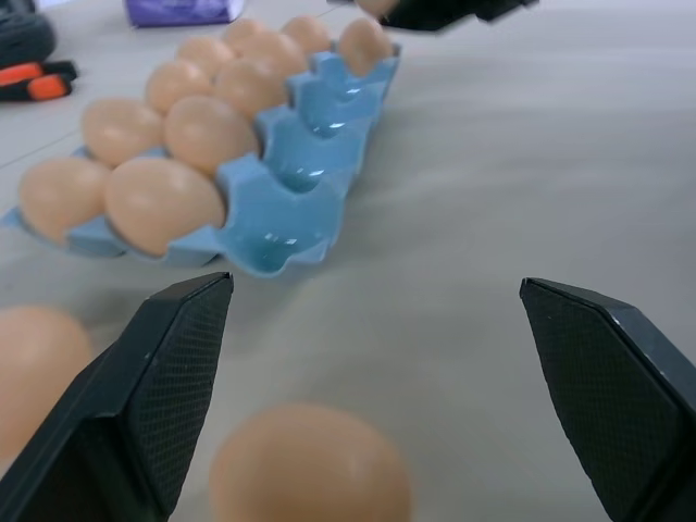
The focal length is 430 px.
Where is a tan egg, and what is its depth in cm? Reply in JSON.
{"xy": [122, 127], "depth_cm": 20.4}
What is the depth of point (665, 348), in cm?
6.5
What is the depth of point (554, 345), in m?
0.09
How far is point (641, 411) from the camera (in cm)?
6.3
